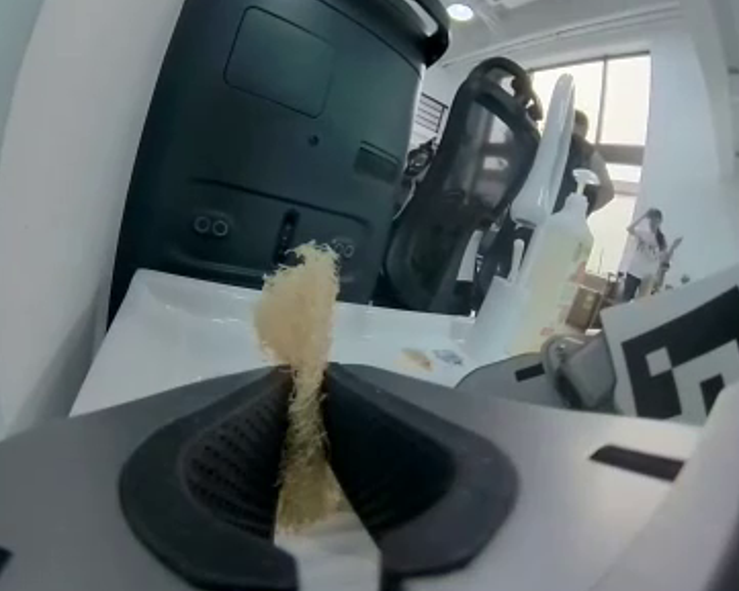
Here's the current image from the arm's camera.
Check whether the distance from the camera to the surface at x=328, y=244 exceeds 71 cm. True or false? false
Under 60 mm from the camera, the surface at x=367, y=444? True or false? false
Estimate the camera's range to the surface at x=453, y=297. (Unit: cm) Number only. 93.8
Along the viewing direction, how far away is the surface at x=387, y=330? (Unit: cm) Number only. 40.9
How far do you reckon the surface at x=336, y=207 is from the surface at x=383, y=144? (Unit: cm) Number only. 14.9
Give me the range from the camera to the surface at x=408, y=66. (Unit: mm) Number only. 478
